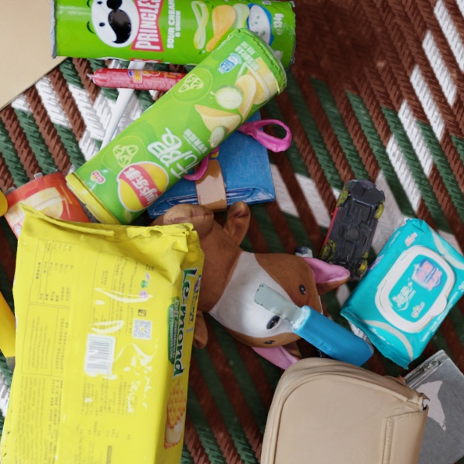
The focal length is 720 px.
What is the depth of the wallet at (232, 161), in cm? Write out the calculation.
Edge pixels: (146, 210), (274, 191)
Actual span ≈ 13.0 cm
Apparent span = √((274 - 146)² + (210 - 191)²) = 129 px
Distance = focal length × actual span / apparent span = 720 × 13.0 / 129 = 72.6 cm
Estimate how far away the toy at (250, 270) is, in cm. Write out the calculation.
Edge pixels: (168, 211), (321, 311)
Actual span ≈ 17.3 cm
Apparent span = √((321 - 168)² + (311 - 211)²) = 183 px
Distance = focal length × actual span / apparent span = 720 × 17.3 / 183 = 68.1 cm
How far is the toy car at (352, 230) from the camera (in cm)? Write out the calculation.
Edge pixels: (369, 180), (341, 266)
Actual span ≈ 9.3 cm
Apparent span = √((369 - 341)² + (266 - 180)²) = 90 px
Distance = focal length × actual span / apparent span = 720 × 9.3 / 90 = 74.4 cm
